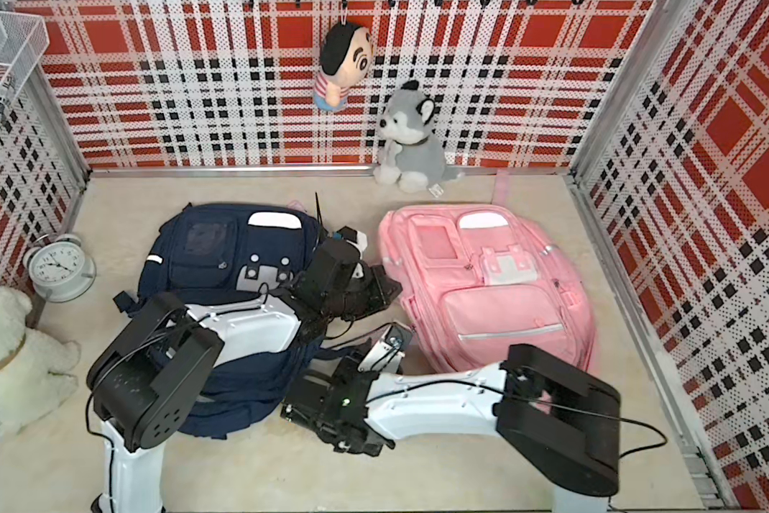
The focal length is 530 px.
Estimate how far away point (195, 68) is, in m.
1.077
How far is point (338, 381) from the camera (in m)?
0.797
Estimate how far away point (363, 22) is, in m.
0.988
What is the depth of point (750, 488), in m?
0.807
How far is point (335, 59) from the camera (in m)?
0.922
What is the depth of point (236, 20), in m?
0.992
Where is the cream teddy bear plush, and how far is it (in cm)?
(21, 376), 81.4 cm
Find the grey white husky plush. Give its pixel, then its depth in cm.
(410, 147), 111.5 cm
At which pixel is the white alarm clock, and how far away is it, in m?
(62, 270), 1.012 m
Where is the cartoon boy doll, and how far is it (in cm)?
(346, 50), 92.1 cm
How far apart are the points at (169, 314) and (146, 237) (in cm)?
63.6
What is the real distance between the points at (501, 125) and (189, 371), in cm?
97.3
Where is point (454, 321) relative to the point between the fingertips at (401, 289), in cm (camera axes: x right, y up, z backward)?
8.7, -5.2, 1.7
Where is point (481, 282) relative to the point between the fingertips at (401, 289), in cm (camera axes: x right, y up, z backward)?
15.9, 0.5, -6.5
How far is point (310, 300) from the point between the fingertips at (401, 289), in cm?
22.2
